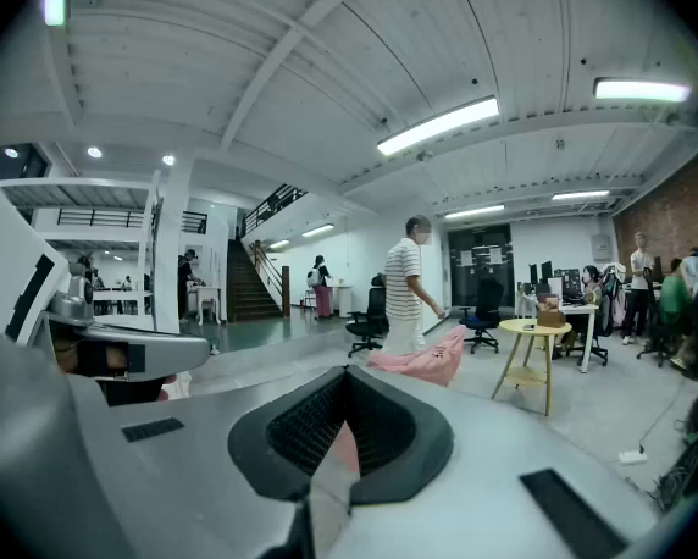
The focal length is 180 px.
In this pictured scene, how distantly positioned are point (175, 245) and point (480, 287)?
414.5 centimetres

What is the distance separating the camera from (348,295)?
4.17 metres

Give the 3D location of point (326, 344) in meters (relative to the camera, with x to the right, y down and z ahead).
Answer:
(-0.366, 1.066, 2.904)

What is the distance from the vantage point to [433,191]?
3239 millimetres

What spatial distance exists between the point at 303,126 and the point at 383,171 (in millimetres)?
1294

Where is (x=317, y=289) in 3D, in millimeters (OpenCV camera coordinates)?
(-729, 245, 4282)

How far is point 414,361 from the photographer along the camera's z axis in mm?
551

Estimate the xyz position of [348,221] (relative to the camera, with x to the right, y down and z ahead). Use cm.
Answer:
(-1.4, -148.8, 461.1)

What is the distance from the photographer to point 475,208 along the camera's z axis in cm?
329.2

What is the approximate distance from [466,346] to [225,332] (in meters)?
3.89

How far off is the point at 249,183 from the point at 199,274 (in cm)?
372.6

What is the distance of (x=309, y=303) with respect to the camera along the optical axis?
5462 mm

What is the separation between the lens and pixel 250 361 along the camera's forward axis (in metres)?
2.01

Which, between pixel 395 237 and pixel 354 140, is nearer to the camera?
pixel 354 140

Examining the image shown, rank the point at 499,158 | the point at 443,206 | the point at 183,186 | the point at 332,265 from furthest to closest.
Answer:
the point at 332,265
the point at 443,206
the point at 499,158
the point at 183,186

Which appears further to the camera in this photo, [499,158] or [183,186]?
[499,158]

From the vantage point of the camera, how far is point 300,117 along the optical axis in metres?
1.57

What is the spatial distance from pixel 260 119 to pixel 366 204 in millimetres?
2530

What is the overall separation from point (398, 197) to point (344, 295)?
2425 mm

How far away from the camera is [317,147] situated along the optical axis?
82.11 inches

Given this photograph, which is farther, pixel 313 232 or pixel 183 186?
pixel 313 232

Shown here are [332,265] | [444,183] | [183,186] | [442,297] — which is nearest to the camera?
[183,186]

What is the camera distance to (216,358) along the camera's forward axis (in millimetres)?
1717
